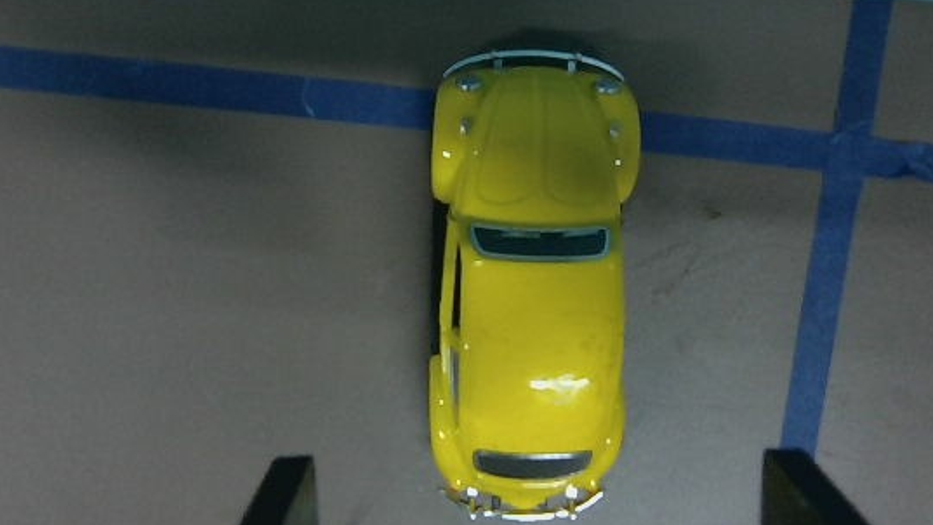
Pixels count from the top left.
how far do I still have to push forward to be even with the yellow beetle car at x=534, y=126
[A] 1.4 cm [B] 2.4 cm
B
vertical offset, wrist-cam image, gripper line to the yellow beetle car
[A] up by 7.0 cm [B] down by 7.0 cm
A
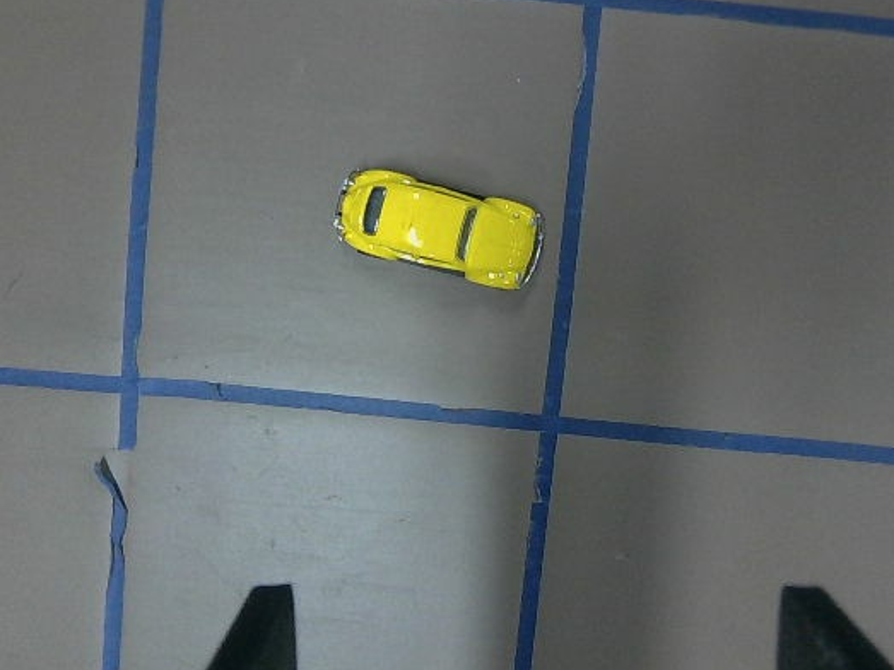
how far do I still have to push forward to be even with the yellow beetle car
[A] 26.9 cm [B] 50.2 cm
A
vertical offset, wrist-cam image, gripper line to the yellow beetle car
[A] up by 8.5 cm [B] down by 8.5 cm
A
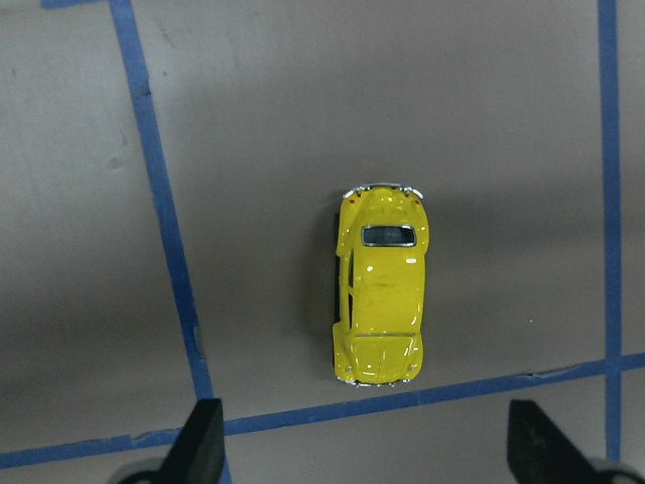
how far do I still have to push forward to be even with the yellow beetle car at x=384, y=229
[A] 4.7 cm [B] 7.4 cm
A
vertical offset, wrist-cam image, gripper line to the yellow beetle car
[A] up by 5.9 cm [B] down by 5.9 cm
A
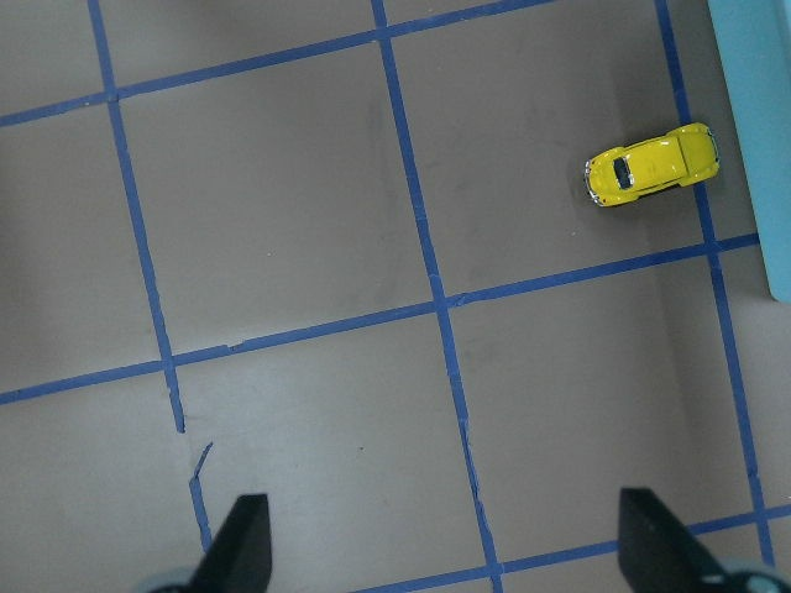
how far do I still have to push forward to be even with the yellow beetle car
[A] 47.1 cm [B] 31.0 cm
B
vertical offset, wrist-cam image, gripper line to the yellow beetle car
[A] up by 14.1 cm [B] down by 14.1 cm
A
